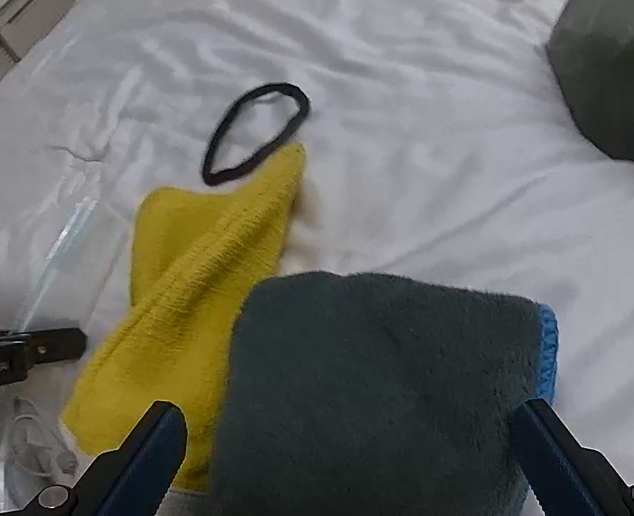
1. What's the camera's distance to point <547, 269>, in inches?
Roughly 6.5 inches
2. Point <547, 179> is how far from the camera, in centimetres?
Roughly 18.5 centimetres
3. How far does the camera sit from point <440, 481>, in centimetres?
Roughly 10.4 centimetres
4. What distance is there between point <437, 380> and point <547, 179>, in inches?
Roughly 4.8 inches
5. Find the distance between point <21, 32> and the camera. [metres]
Roughly 1.120 metres
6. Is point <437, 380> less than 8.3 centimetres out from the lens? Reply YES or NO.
NO
